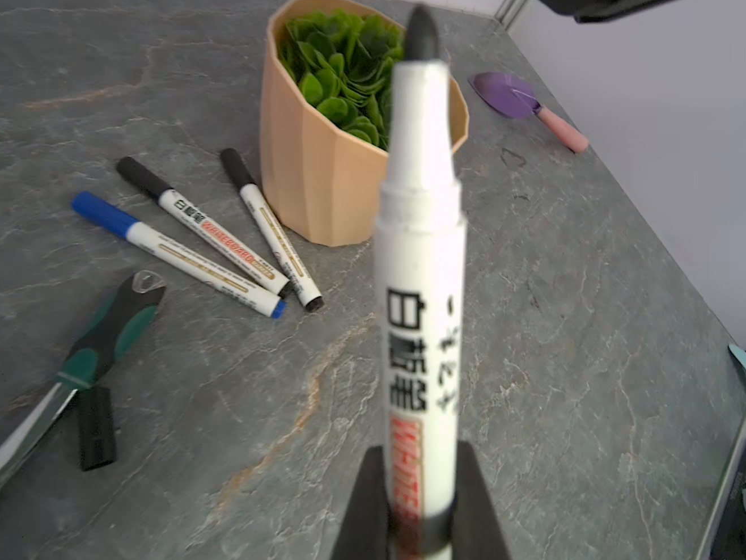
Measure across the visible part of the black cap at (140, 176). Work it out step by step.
Real span ≈ 3.5 cm
Edges: (119, 161), (163, 193)
Apparent span = √((163 − 119)² + (193 − 161)²) = 54 px
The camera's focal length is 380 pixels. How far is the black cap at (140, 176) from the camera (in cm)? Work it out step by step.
Distance = focal length × real span ÷ apparent span = 380 × 3.5 ÷ 54 = 24.6 cm
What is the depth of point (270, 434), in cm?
23.1
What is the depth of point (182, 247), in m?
0.247
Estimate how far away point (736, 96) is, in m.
0.541
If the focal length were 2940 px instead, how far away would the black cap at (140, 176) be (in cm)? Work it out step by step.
Distance = focal length × real span ÷ apparent span = 2940 × 3.5 ÷ 54 = 190.6 cm
